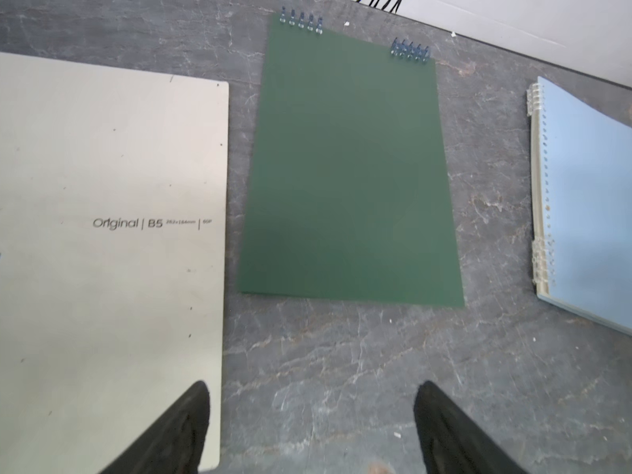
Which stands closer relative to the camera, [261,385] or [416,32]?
[261,385]

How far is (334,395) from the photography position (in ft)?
0.60

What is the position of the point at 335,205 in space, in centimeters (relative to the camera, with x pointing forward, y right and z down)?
(22.7, 1.7, -2.5)

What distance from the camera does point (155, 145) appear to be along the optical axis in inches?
7.94

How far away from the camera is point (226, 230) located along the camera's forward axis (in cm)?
20.1

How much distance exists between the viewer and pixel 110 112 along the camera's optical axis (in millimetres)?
201

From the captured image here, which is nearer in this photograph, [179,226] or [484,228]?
[179,226]

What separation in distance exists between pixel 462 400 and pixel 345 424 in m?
0.10

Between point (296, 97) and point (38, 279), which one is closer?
point (38, 279)

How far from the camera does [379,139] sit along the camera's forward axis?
0.851 feet

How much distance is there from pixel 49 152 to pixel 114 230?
71 mm

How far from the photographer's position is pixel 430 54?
317mm

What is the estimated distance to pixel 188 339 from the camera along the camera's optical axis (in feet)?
0.55

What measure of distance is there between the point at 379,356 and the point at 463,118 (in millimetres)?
260

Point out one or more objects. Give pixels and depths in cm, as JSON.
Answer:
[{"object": "cream spiral-bound notebook", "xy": [81, 205], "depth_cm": 17.8}]

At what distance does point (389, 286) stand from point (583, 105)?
14.61 inches

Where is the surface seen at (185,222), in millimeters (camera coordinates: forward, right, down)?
(191, -94, -10)

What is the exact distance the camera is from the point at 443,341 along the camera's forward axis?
0.21m
